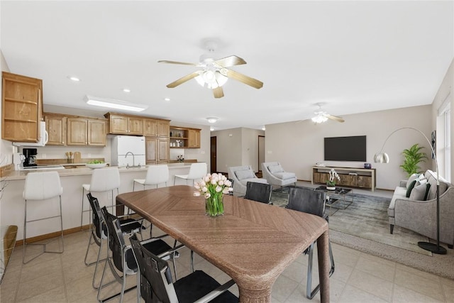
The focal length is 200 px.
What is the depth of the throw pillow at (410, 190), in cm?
345.9
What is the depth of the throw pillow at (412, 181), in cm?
407.8
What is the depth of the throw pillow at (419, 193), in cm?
292.0
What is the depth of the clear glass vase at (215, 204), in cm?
167.6
